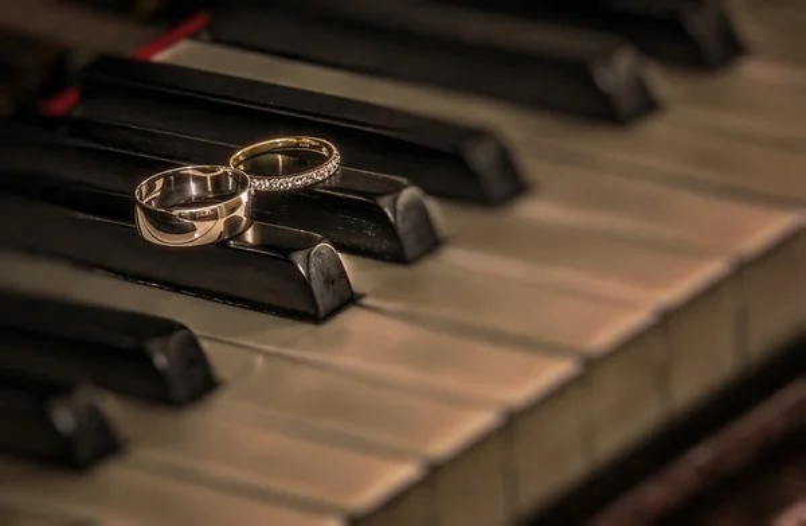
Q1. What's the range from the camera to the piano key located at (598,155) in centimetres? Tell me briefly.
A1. Its depth is about 58.6 centimetres.

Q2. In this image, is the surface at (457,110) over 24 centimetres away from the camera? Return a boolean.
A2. true

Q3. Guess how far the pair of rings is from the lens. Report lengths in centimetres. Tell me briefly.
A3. 51.0 centimetres or so.

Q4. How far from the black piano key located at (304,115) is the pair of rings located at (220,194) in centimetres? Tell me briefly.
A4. Best guess: 5.2 centimetres.

